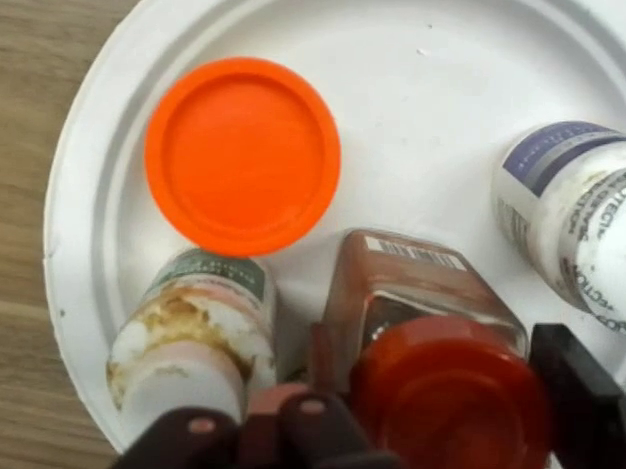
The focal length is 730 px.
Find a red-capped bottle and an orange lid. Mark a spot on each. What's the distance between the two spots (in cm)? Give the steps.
Red-capped bottle: at (404, 275), depth ≈ 19.1 cm
Orange lid: at (244, 158), depth ≈ 18.9 cm
Offset in the image plane ≈ 5.1 cm
Depth offset = 19.1 - 18.9 = 0.2 cm
Distance = sqrt(offset in the image plane^2 + depth offset^2) = sqrt(5.1^2 + 0.2^2) = 5.1 cm
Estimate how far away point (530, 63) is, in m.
0.23
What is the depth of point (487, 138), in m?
0.24
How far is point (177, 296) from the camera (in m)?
0.18
